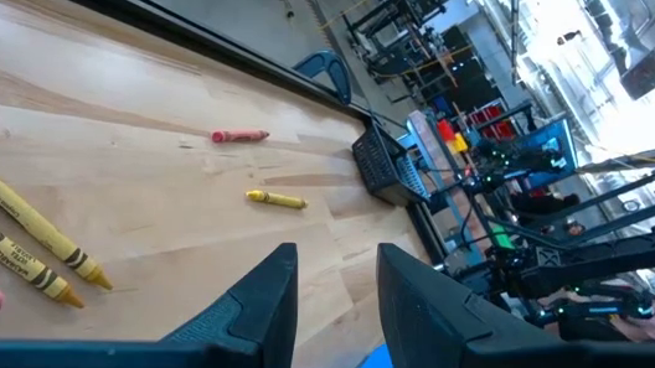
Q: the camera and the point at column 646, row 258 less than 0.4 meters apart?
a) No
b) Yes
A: a
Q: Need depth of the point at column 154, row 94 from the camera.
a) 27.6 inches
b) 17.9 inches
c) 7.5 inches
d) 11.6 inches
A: d
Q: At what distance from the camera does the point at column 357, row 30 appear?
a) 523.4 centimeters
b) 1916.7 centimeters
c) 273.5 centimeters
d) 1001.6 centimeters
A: a
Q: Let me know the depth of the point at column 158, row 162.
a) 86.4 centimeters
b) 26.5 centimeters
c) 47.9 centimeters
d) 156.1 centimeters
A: b
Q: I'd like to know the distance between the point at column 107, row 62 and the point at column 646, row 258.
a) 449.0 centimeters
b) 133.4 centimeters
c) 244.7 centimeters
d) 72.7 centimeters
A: d
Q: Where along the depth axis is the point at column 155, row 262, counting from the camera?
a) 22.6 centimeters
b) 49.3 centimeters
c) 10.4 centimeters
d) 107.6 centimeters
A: a
